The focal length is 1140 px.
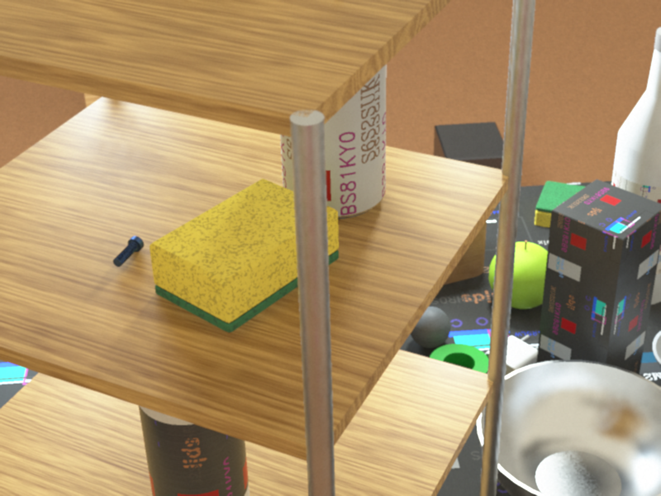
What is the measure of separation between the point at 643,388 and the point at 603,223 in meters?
0.158

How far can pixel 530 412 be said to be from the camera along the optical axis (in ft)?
3.464

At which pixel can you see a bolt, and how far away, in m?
[128, 251], 0.675 m

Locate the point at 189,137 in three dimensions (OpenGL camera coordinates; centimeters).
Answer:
(-10.0, 7.8, -80.6)

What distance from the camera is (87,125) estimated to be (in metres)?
0.826

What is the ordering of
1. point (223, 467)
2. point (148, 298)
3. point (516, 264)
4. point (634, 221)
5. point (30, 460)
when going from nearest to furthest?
point (148, 298)
point (223, 467)
point (30, 460)
point (634, 221)
point (516, 264)

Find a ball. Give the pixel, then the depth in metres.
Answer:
[431,328], 1.154 metres

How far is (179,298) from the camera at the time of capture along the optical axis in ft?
2.086

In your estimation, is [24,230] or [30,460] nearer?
[24,230]

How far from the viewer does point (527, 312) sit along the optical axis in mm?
1227

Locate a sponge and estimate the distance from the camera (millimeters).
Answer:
(235, 256), 618 millimeters

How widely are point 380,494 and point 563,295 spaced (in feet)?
1.227

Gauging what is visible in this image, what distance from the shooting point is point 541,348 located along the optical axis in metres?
1.110

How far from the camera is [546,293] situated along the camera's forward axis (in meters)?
1.073

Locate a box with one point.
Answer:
(600,277)

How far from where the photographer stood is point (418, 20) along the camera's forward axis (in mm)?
530

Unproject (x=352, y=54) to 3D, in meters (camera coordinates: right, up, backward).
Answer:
(0.009, 0.083, -0.490)

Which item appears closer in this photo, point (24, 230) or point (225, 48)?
point (225, 48)

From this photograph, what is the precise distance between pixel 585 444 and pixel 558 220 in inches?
8.27

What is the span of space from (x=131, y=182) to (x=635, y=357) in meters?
0.578

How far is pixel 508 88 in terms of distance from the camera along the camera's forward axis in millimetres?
719
